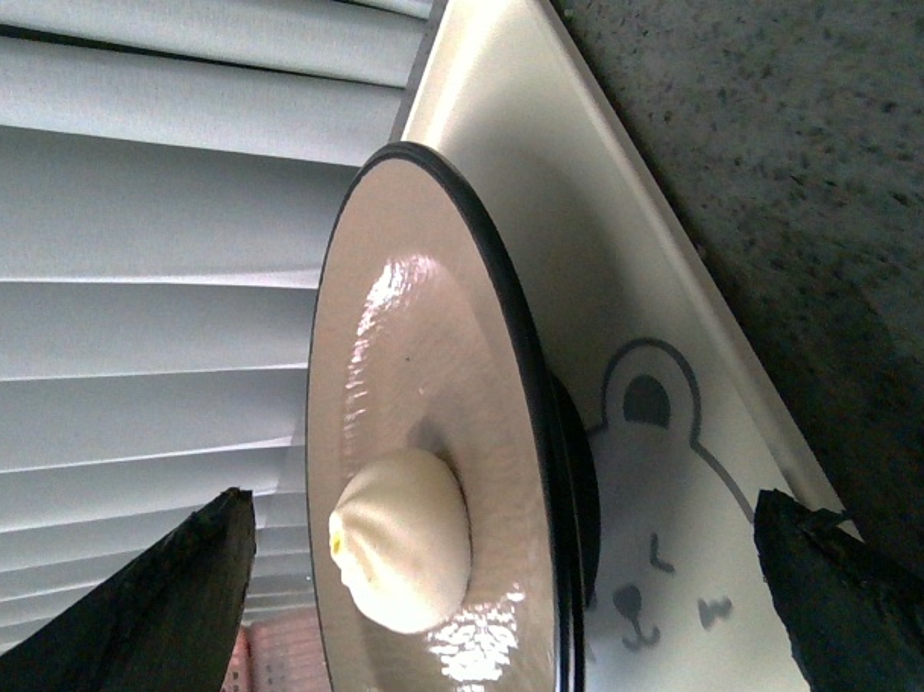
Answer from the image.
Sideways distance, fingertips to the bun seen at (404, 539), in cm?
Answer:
left by 1.9 cm
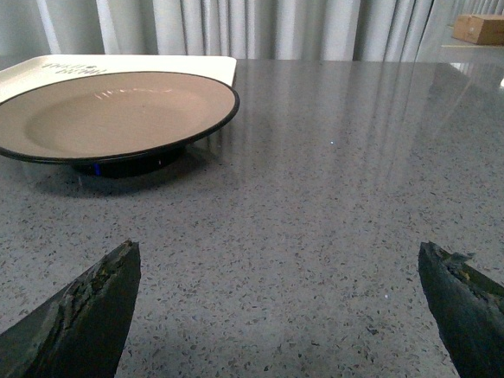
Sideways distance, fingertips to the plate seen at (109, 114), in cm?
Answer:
left by 15.9 cm
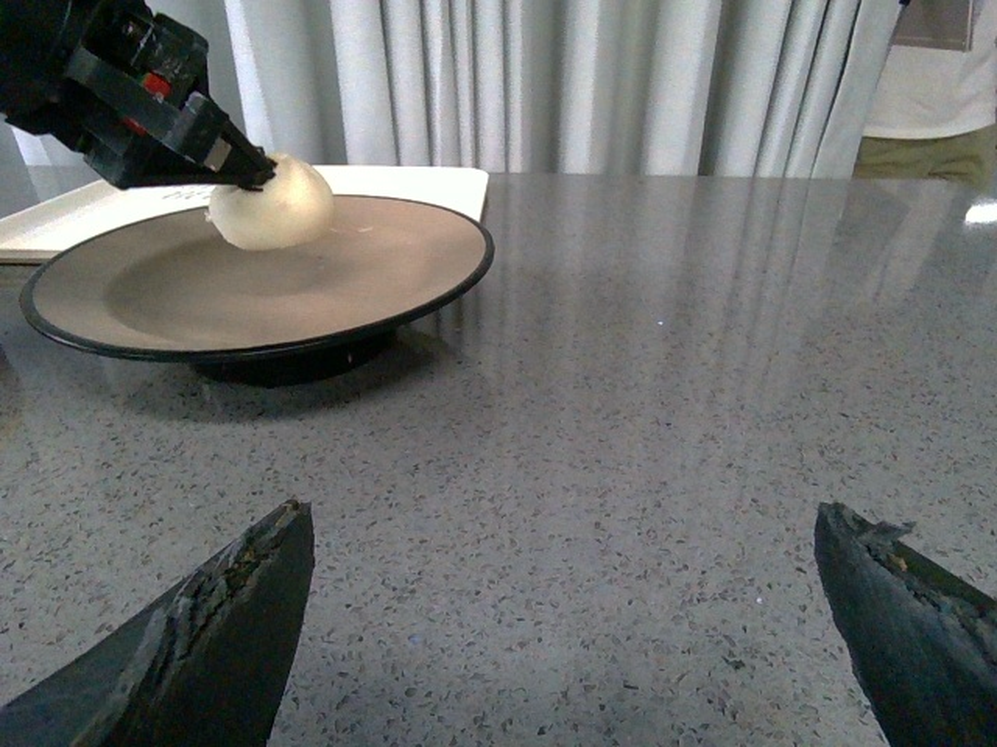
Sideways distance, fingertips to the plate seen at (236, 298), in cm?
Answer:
left by 16.4 cm
